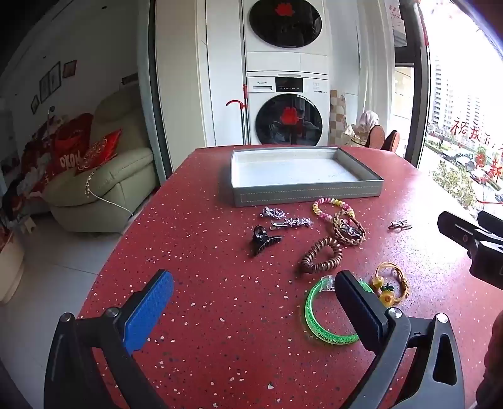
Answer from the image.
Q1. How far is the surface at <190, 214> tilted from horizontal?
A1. 0°

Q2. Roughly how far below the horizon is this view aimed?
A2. 33°

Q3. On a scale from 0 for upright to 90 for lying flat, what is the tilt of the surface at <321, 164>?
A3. 90°

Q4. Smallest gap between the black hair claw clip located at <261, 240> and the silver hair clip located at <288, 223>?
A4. 1.0 inches

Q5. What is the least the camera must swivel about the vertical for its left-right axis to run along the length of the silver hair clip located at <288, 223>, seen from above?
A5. 8°

